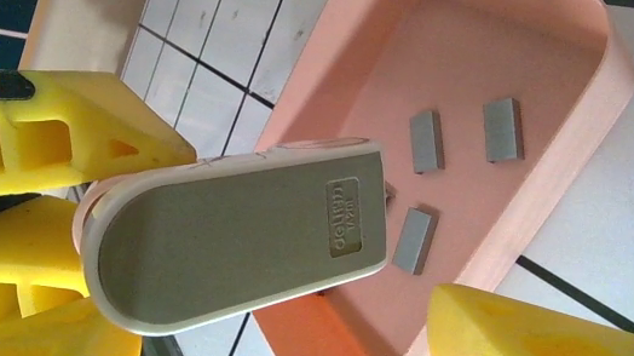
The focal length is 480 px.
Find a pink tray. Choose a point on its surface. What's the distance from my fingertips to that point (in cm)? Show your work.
Where the fingertips would meet: pixel (282, 312), depth ≈ 9.3 cm
Pink tray: pixel (466, 46), depth ≈ 21.5 cm
Ahead = object depth - fingertip depth = 21.5 - 9.3 = 12.2 cm
Right of the fingertips ≈ 8.6 cm
Down from the fingertips ≈ -7.5 cm
Total distance = sqrt(ahead^2 + right^2 + down^2) = sqrt(12.2^2 + 8.6^2 + (-7.5)^2) = 16.7 cm
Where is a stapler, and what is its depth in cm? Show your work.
Location: (237, 233)
Opposite edges: (84, 267), (385, 207)
Span in pixels = sqrt((385 - 84)^2 + (267 - 207)^2) = 307 px
Actual span ≈ 5.9 cm
Depth = focal length * actual span / span in pixels = 480 * 5.9 / 307 = 9.2 cm
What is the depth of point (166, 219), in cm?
7.9
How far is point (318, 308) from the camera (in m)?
0.244
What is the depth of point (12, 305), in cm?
10.4
